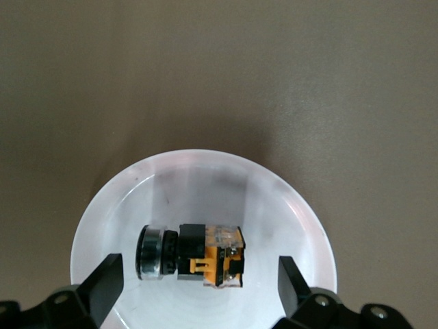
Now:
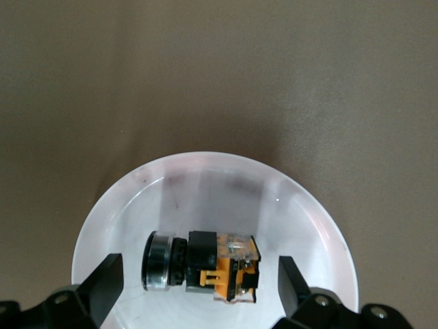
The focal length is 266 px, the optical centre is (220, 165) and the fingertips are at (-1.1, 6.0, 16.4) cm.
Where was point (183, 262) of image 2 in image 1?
[174, 252]
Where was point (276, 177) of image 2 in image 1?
[259, 172]
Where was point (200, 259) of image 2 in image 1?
[189, 248]
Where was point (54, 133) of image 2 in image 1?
[49, 135]
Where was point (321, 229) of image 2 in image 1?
[302, 218]
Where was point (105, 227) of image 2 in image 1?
[100, 224]
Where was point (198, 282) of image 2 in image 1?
[188, 269]
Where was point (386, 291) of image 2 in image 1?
[363, 273]
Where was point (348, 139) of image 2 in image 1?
[324, 134]
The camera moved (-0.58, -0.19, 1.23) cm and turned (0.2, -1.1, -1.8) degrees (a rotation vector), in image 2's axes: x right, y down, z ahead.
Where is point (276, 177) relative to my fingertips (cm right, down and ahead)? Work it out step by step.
In image 1: (259, 172)
Lens distortion: small, but there's too little parallax to triangulate reliably
Depth by eye ≈ 15.9 cm
Right of the camera = (x - centre x) · depth / focal length = (276 - 220) · 15.9 / 266 = 3.3 cm
Down from the camera = (y - centre y) · depth / focal length = (177 - 165) · 15.9 / 266 = 0.7 cm
From the fingertips = (right, down, depth) - fingertips = (3.3, 0.7, 15.9) - (-1.1, 6.0, 16.4) = (4.4, -5.3, -0.5) cm
Between the fingers? no
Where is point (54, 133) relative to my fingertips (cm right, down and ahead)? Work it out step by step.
In image 1: (49, 135)
Lens distortion: small
Without the rotation = (49, 135) rotated by (-0.2, 1.1, 1.8) degrees = (57, 131)
Disparity in x = 57 - 54 = 3 px, too small to triangulate
Depth by eye ≈ 18.9 cm
Right of the camera ≈ -12.0 cm
Down from the camera ≈ -2.3 cm
From the fingertips = (right, down, depth) - fingertips = (-12.0, -2.3, 18.9) - (-1.1, 6.0, 16.4) = (-10.9, -8.3, 2.5) cm
Between the fingers? no
